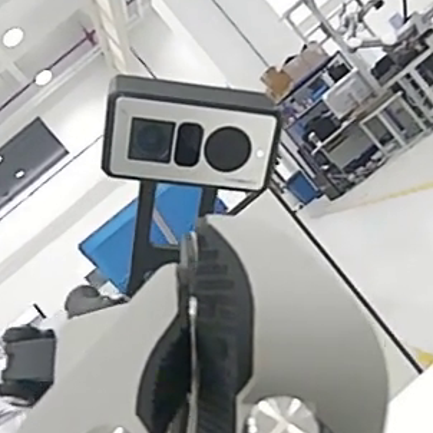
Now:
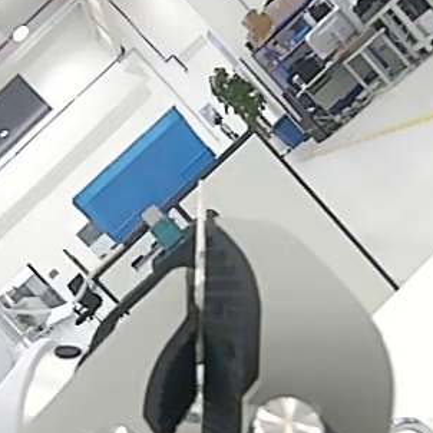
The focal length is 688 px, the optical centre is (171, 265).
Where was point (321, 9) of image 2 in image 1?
[340, 70]
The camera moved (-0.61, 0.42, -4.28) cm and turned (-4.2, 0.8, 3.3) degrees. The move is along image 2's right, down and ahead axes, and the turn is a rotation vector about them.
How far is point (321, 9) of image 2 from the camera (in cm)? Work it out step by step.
In image 1: (340, 70)
Lens distortion: small
With the camera's turn undone = (340, 70) rotated by (4.2, -0.8, -3.3) degrees = (321, 6)
Parallax in y = 6 − 9 = -3 px, too small to triangulate
Depth by eye ≈ 587.1 cm
